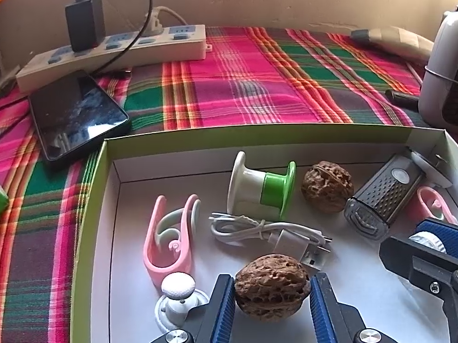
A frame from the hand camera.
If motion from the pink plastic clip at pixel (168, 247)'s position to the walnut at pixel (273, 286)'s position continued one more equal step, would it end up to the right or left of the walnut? Right.
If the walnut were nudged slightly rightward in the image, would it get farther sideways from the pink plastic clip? Yes.
